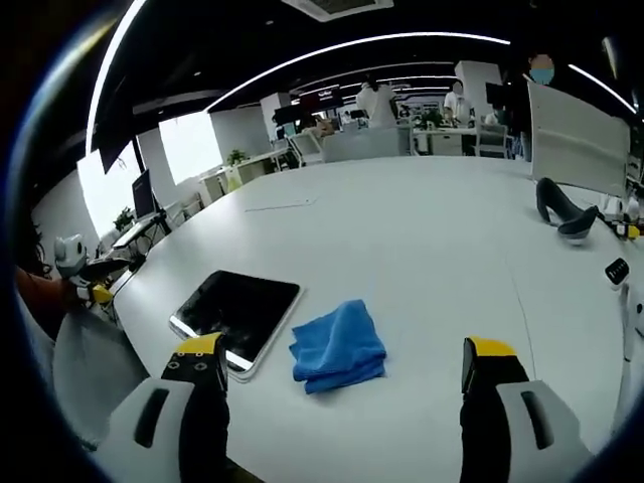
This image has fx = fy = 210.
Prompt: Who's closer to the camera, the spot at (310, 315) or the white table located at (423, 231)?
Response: the spot at (310, 315)

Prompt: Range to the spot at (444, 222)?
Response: roughly 38.7 centimetres

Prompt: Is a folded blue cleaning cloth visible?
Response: yes

